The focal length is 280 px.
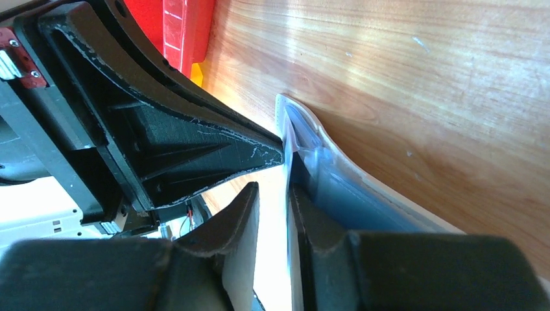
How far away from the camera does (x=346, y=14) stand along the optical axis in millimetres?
118

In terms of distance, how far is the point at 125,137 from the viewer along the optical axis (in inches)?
5.03

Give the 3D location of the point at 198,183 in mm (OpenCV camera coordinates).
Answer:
(-42, 17, 161)

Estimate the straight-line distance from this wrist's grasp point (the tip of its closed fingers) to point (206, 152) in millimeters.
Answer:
34

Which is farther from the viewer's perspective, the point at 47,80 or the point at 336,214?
the point at 336,214

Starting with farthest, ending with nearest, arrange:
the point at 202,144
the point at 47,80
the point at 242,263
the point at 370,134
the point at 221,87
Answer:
the point at 221,87, the point at 202,144, the point at 370,134, the point at 47,80, the point at 242,263

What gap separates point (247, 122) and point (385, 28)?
0.085 m

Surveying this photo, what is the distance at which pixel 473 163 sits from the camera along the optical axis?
0.287 ft

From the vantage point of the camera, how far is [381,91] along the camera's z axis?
0.111m

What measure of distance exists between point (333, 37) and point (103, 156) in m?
0.117

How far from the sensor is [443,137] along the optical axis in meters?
0.094

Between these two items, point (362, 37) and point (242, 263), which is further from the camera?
point (362, 37)

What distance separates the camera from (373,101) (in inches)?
4.57

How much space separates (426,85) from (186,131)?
10.7 cm

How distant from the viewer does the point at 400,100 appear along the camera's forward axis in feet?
0.345

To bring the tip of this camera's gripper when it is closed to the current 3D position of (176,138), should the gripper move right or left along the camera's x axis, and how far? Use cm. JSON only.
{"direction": "left", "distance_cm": 4.3}

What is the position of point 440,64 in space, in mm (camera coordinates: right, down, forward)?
(54, -29, 89)

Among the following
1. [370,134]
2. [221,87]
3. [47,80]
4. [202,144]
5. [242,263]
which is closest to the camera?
[242,263]

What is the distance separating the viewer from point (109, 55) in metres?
0.106

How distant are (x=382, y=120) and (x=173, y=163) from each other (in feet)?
0.337

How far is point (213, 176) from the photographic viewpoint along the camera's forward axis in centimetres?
16.3

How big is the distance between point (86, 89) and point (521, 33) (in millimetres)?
139

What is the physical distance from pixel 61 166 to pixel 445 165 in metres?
0.149

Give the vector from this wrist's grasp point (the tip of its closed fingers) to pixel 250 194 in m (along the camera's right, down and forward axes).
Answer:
(-0.003, -0.001, -0.031)

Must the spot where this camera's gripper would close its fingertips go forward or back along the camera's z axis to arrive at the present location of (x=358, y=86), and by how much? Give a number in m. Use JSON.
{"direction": "back", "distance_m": 0.028}

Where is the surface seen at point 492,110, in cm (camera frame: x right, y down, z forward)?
(6.4, -1.3, 8.0)
